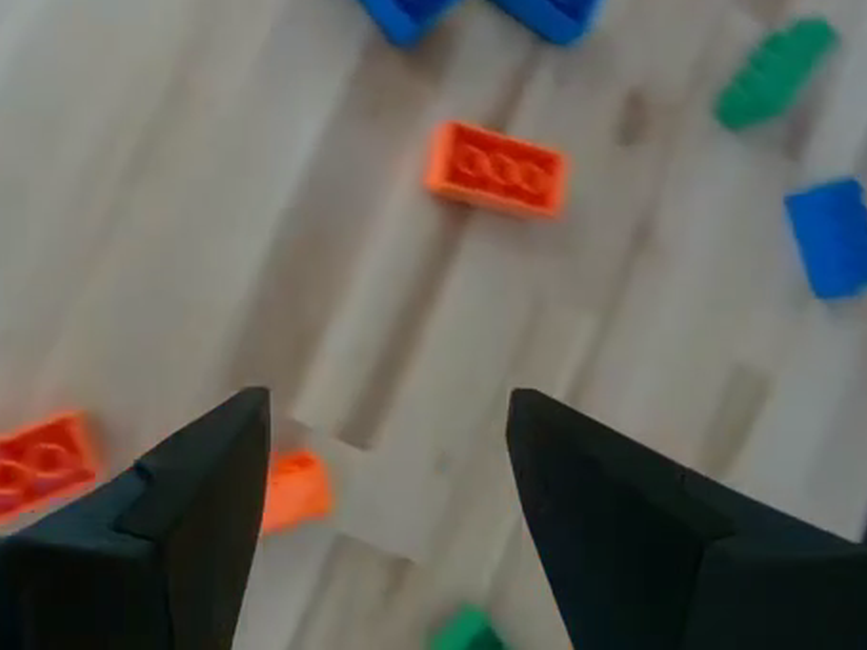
Swinging the camera right or left would put the single blue block at (833, 237) closer to the centre of view. Which is it?
Options: right | left
-> right
Relative to the gripper in the camera image, which side does the single blue block at (833, 237) occupy, right or left?
Options: right | left
-> right
